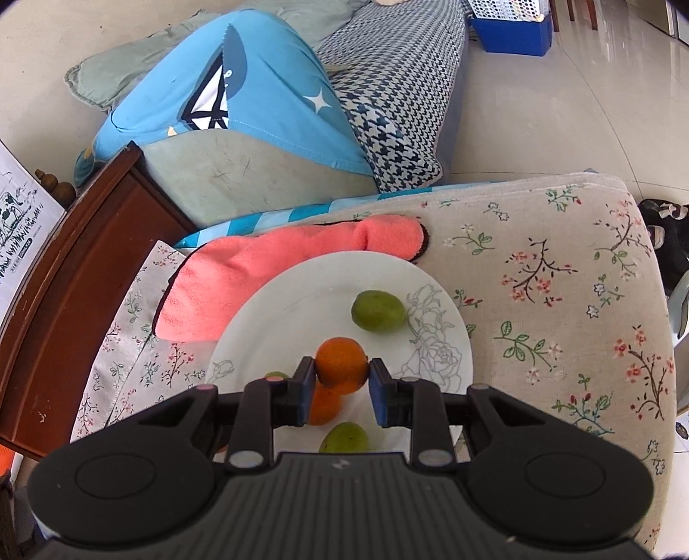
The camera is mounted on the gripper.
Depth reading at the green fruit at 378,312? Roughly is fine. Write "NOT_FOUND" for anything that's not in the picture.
Approximately 200 mm
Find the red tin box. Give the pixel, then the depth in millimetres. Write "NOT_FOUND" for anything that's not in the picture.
NOT_FOUND
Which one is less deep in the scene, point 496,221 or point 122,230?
Point 496,221
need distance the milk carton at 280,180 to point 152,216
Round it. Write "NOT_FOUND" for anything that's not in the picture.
NOT_FOUND
